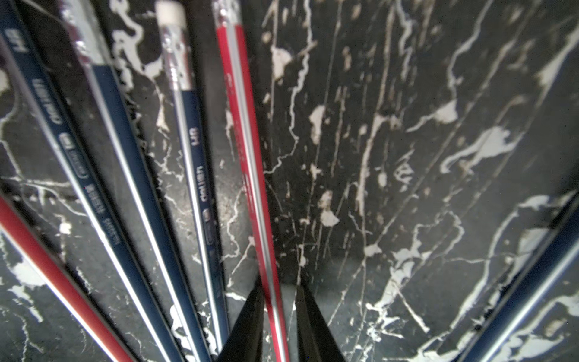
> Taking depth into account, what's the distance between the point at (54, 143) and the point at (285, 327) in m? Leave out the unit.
0.117
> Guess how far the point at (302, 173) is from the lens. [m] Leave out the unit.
0.072
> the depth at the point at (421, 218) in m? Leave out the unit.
0.076
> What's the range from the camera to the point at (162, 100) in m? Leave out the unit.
0.065
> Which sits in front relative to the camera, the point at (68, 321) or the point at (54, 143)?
point at (54, 143)
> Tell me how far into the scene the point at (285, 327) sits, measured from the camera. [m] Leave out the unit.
0.103
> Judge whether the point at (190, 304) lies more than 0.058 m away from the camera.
Yes
